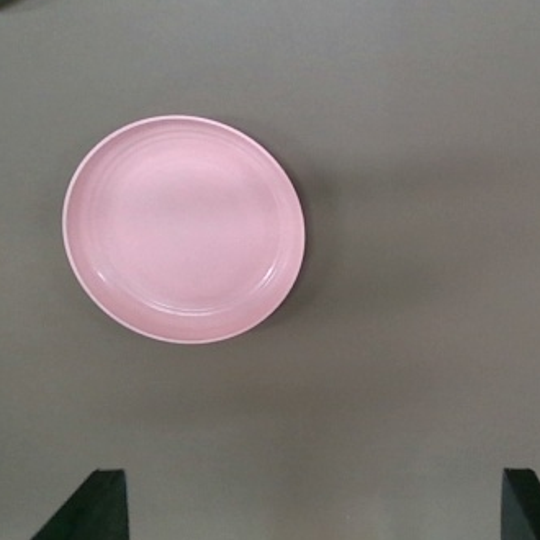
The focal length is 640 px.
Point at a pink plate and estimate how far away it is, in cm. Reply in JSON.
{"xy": [185, 229], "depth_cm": 54.9}
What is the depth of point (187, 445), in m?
0.617
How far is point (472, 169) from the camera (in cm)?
55.4
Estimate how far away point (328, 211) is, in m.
0.556
